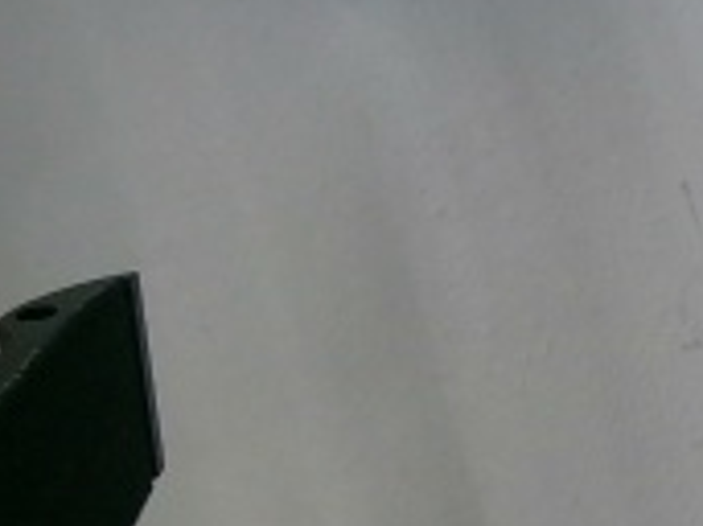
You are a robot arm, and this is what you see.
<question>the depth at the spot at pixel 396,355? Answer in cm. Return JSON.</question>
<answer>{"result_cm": 23.9}</answer>
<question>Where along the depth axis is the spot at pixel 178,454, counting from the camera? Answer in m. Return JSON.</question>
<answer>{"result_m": 0.236}</answer>
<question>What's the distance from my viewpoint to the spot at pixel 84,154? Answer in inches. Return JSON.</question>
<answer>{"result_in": 9.6}</answer>
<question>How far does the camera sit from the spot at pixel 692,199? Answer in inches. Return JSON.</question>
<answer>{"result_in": 9.7}</answer>
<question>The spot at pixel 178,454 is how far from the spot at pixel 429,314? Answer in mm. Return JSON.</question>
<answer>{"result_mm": 74}</answer>
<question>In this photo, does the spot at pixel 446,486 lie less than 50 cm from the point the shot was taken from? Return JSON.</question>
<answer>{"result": true}</answer>
